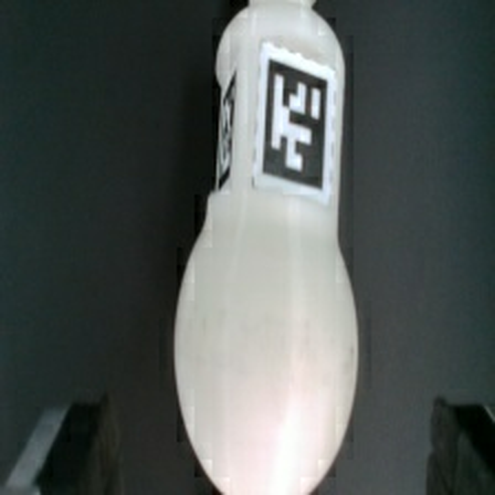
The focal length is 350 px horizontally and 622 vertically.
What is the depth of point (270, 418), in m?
0.095
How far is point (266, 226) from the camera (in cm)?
9.9
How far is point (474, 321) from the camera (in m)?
0.154
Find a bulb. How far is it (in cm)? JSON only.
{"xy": [266, 332], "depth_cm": 9.4}
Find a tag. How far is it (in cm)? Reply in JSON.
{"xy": [295, 122], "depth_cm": 10.6}
